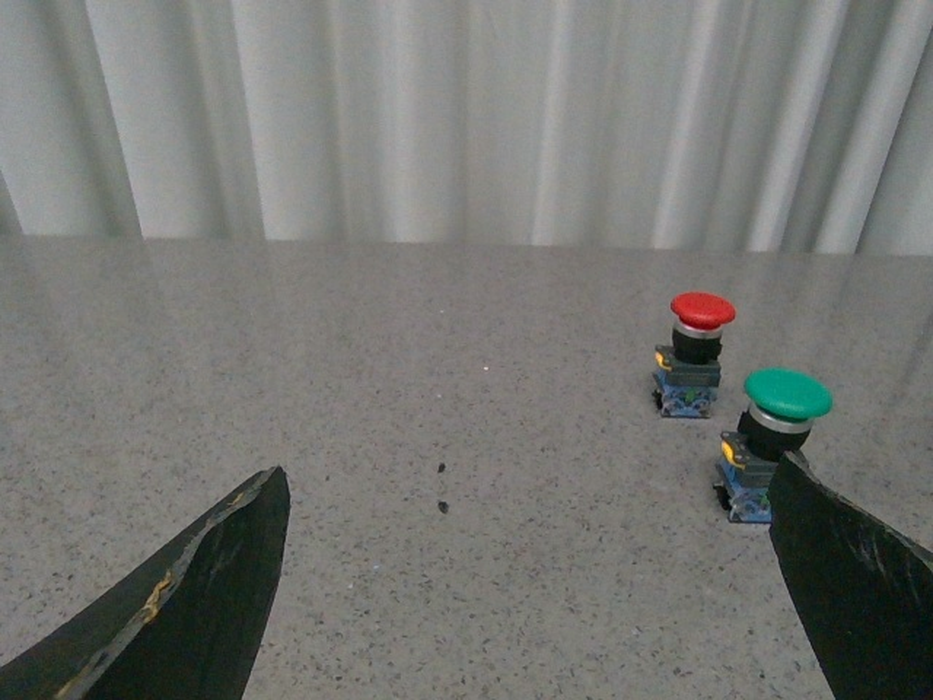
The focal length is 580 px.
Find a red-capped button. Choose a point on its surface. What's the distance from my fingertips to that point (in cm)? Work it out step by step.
Where the fingertips would meet: pixel (517, 481), depth: about 10.2 cm
Red-capped button: pixel (704, 308), depth: about 35.3 cm
Forward = object depth - fingertip depth = 35.3 - 10.2 = 25.1 cm
Right of the fingertips: about 13.6 cm
Down from the fingertips: about -5.2 cm
Straight-line distance = sqrt(forward^2 + right^2 + down^2) = sqrt(25.1^2 + 13.6^2 + (-5.2)^2) = 29.0 cm
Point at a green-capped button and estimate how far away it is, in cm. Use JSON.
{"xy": [786, 394], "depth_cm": 27.2}
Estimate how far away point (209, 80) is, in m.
0.64
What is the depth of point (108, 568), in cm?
27.1
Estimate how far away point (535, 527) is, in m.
0.30
